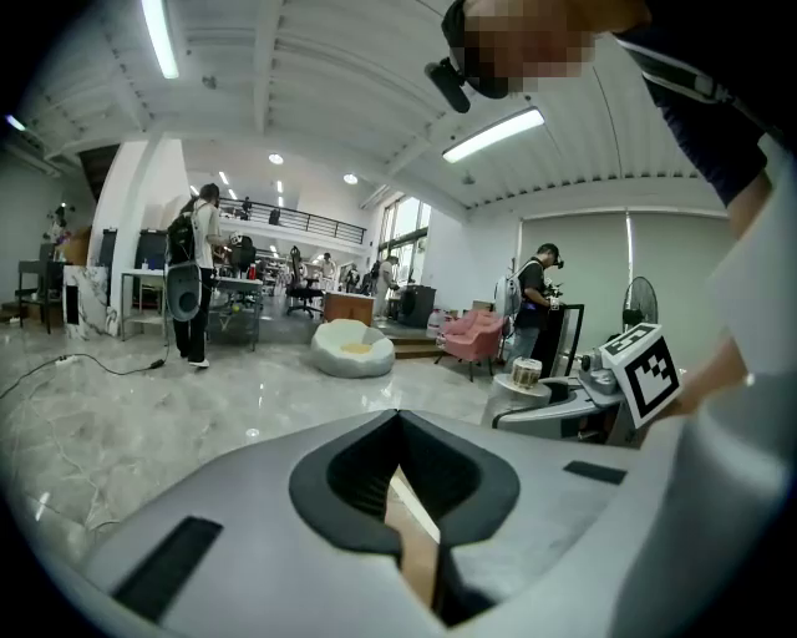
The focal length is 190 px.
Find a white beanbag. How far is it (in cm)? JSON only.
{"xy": [346, 349], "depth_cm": 193.0}
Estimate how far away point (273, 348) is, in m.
2.065
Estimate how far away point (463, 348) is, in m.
2.160
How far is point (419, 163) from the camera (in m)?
2.413
